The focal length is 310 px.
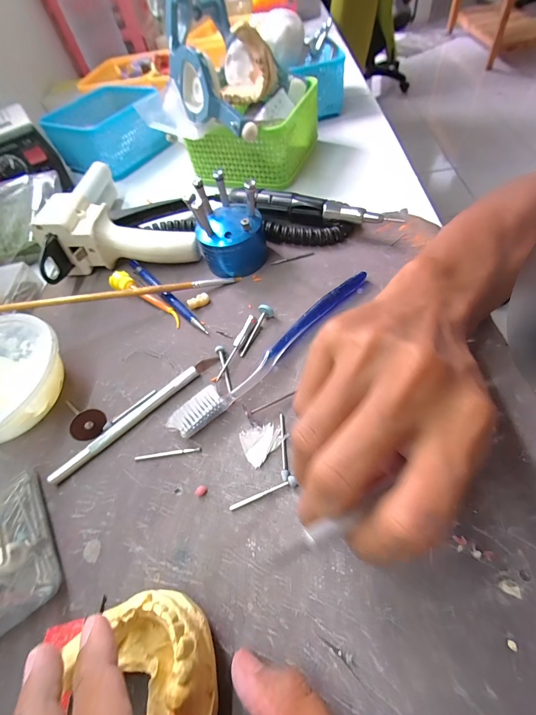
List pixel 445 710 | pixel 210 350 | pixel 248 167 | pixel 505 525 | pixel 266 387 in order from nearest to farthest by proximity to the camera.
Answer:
pixel 445 710 < pixel 505 525 < pixel 266 387 < pixel 210 350 < pixel 248 167

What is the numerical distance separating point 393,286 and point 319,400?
0.099 meters

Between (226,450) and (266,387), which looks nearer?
(226,450)

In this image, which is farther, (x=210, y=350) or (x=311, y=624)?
(x=210, y=350)

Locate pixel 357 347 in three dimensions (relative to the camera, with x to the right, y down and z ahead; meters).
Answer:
(0.036, -0.004, 0.125)

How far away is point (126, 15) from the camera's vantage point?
65.2 cm

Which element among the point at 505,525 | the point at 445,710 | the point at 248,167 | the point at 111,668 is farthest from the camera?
the point at 248,167

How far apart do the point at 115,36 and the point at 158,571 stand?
0.908 metres

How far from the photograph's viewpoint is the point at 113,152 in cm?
41.6

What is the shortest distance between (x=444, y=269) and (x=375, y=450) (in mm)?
132

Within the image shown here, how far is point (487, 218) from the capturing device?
0.231 metres

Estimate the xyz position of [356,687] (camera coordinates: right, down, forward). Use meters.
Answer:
(0.038, 0.142, 0.135)

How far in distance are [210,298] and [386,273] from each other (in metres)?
0.154

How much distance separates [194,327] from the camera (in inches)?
10.31

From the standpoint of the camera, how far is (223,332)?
0.256 metres

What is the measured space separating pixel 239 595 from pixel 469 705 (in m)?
0.103

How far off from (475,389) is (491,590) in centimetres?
10.7

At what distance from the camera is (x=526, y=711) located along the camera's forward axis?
125 millimetres

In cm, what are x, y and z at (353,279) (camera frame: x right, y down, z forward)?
(6.9, -6.4, 25.5)

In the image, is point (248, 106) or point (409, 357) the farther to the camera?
point (248, 106)

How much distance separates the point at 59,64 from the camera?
702 millimetres

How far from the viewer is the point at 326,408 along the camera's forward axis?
0.123 m

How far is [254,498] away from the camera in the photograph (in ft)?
0.593
